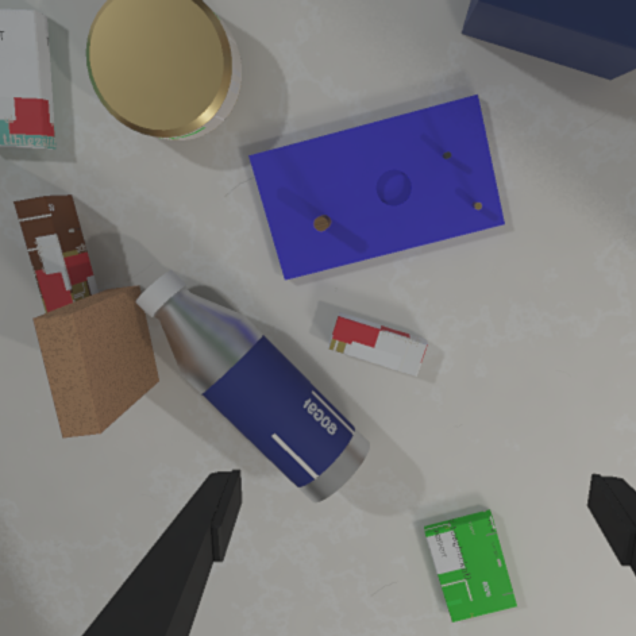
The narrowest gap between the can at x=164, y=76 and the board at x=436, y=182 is 2.6 centimetres.
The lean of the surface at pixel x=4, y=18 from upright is 90 deg.
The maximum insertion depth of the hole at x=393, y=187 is 0.5 centimetres.
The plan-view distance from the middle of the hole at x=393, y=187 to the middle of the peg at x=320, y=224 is 5.0 centimetres.
